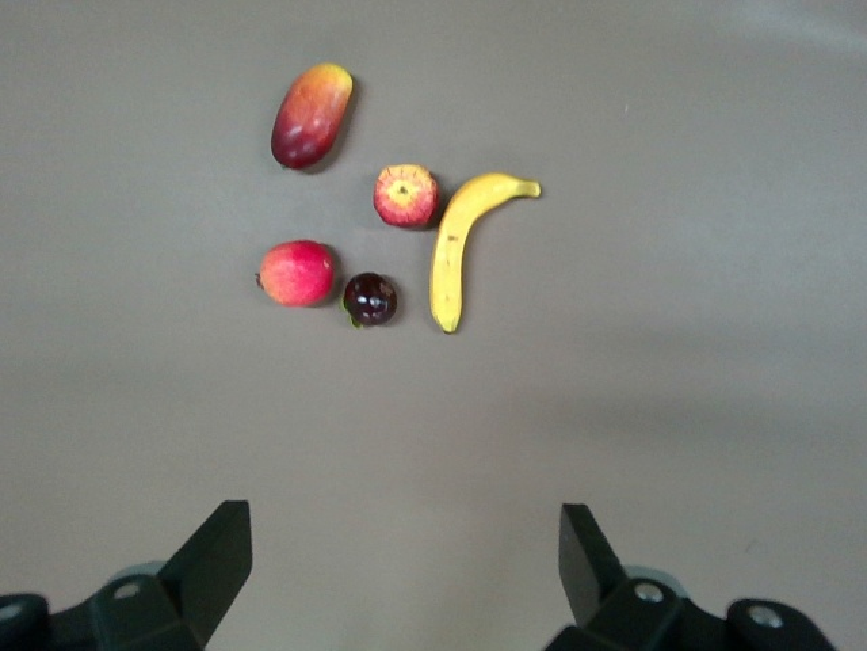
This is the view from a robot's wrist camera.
the red-pink fruit at pixel [295, 271] up/down offset (gripper frame): Up 9 centimetres
planar fingertip move to the small dark purple fruit at pixel [369, 294]: Left 7 centimetres, then up 7 centimetres
the red-pink fruit at pixel [295, 271] lateral position vs fingertips: Left 14 centimetres
fingertip-to-apple at pixel [404, 190] distance: 44 centimetres
